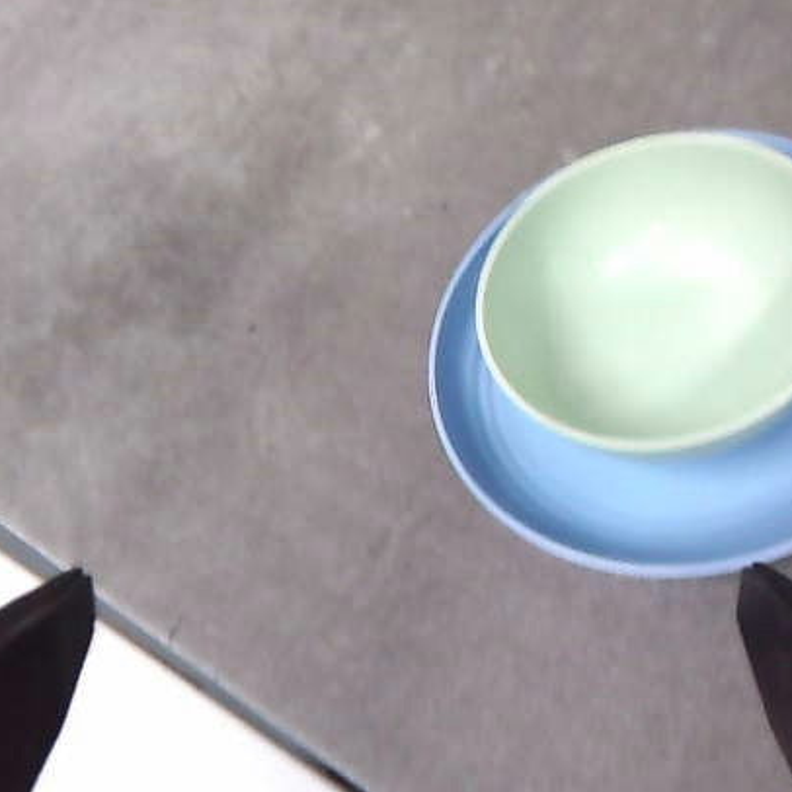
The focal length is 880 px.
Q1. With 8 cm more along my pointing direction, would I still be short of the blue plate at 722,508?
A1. yep

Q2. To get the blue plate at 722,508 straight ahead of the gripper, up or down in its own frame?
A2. Shift down.

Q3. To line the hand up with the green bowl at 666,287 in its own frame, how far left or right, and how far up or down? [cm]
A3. Move 11.2 cm right and 3.0 cm down.

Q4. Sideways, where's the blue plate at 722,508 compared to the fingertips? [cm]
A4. Approximately 11.6 cm right.

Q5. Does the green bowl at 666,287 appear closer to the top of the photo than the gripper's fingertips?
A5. Yep.

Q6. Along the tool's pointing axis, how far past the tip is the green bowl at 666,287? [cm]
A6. Roughly 27.8 cm ahead of the tips.

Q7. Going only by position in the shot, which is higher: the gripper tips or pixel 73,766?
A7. The gripper tips are higher in the shot.

